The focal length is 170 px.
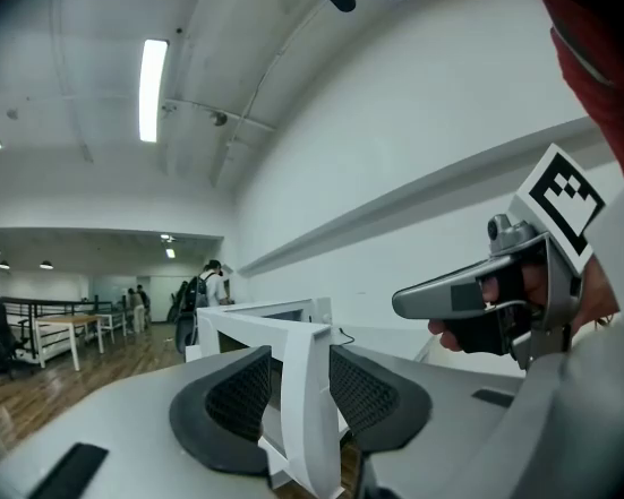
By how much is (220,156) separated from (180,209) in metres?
1.099

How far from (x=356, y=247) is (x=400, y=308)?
41.10 inches

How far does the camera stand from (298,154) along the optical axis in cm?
149.3

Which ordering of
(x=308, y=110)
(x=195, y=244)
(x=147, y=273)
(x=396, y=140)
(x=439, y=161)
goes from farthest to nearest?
1. (x=195, y=244)
2. (x=147, y=273)
3. (x=308, y=110)
4. (x=396, y=140)
5. (x=439, y=161)

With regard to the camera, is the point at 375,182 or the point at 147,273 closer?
the point at 375,182

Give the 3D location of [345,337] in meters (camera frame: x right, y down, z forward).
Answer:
(0.193, 0.487, 0.868)

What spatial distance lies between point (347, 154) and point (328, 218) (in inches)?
17.68

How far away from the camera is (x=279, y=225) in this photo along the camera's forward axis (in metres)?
1.665

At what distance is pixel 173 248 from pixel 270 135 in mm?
4490

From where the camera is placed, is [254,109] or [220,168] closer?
[254,109]

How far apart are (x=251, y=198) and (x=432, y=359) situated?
2581mm

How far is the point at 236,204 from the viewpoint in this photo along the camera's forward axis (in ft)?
9.847

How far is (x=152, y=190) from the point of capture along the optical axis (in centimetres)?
212.0

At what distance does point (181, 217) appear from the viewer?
2.386 metres

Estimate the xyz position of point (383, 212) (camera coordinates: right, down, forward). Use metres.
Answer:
(0.438, -0.233, 1.010)

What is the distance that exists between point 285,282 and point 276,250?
1.178 feet

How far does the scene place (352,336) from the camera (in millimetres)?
870

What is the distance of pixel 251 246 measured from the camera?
7.189ft

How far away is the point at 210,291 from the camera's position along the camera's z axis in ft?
5.852

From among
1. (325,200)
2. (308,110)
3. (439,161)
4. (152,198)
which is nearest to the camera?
(439,161)

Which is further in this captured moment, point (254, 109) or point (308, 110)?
point (254, 109)

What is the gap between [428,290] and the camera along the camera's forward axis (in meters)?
0.114

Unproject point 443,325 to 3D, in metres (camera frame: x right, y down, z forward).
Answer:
(0.118, 0.065, 0.123)
